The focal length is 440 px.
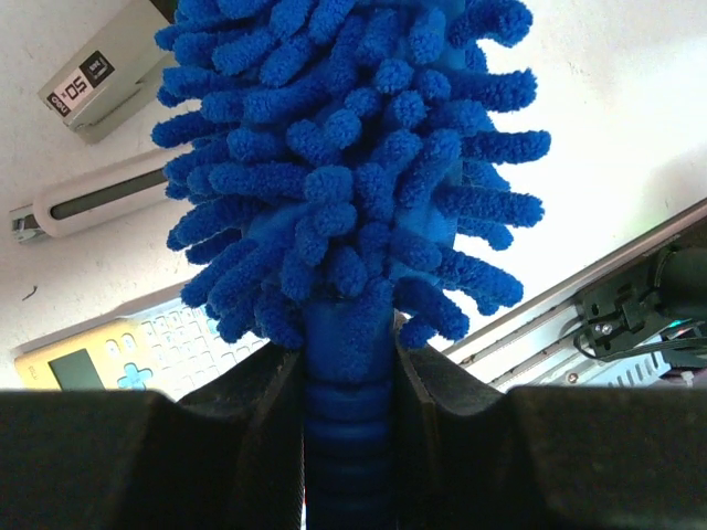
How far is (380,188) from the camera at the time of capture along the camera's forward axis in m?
0.094

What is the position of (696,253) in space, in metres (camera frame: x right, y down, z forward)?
(0.286, -0.009, 0.359)

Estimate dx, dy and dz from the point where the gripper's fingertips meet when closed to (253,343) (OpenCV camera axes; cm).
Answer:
(-6.7, 3.6, 14.7)

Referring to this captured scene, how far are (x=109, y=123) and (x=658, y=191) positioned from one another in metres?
0.443

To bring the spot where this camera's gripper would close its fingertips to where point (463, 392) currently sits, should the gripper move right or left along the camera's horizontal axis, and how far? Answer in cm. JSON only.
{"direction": "right", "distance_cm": 2.1}

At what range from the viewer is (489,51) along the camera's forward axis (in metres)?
0.333

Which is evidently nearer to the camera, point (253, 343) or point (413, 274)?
point (413, 274)

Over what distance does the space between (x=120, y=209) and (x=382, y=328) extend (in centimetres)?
23.3

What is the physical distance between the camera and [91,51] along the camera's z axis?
0.756 feet

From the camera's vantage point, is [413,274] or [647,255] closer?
[413,274]

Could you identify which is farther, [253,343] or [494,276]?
[253,343]

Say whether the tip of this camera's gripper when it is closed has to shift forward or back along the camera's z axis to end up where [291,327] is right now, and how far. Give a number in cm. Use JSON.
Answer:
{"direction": "back", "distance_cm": 4.5}

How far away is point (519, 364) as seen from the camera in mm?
366

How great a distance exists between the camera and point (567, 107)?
35.4cm

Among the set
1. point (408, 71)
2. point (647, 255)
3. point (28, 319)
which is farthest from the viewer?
point (647, 255)

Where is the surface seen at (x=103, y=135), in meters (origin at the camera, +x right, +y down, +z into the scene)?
(-0.157, -0.081, 0.269)

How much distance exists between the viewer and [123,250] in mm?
281

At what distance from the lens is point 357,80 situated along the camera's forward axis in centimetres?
9.9

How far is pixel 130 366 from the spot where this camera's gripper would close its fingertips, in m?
0.195

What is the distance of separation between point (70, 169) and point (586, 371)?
42.8 centimetres

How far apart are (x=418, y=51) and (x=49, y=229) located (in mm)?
259

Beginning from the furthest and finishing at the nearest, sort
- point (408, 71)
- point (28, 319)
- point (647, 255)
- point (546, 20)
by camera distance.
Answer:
point (647, 255), point (546, 20), point (28, 319), point (408, 71)

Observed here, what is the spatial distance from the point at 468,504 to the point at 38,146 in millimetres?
312

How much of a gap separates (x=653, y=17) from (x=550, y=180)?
17.1 cm

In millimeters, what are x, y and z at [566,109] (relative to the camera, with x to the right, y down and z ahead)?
(175, -127, 354)

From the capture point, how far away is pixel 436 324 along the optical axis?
0.321 feet

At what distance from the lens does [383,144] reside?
0.096 metres
